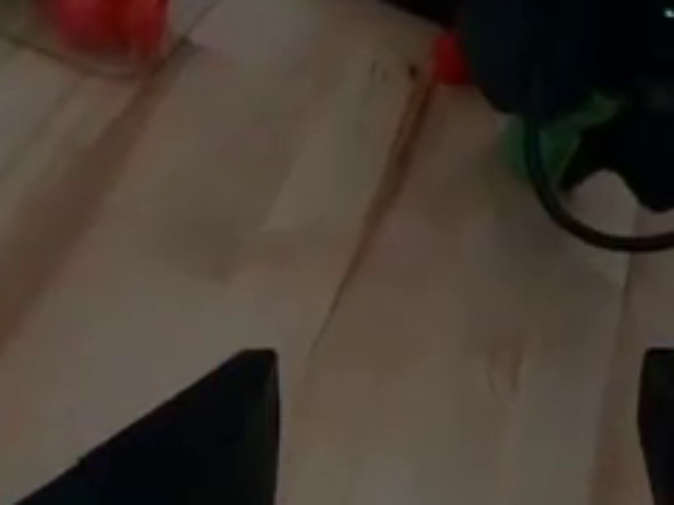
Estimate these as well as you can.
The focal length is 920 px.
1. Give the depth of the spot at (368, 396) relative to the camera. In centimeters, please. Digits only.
39.7
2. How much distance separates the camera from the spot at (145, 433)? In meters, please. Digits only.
0.084
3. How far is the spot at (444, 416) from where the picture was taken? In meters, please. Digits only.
0.400
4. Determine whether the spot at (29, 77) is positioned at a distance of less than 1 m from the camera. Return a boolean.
True
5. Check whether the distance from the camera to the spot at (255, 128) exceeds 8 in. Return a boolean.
True
